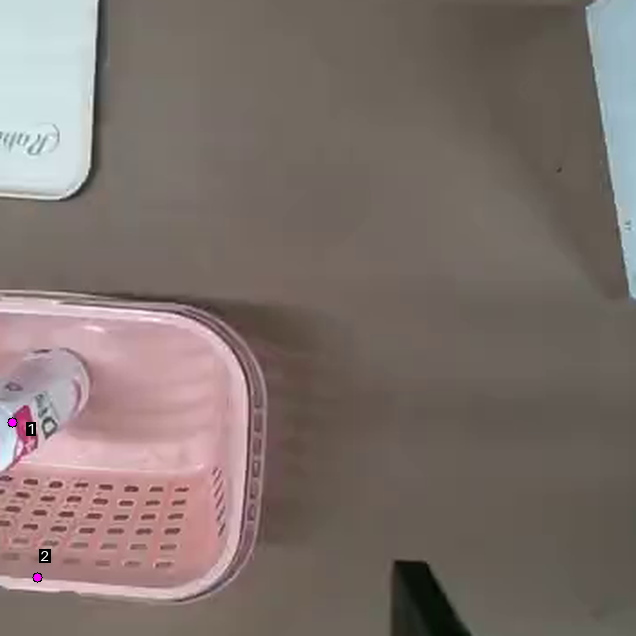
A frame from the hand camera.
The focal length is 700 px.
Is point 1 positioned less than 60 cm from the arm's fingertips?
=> yes
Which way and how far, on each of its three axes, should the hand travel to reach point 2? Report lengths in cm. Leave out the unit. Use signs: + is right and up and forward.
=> [-12.6, -14.7, +29.7]
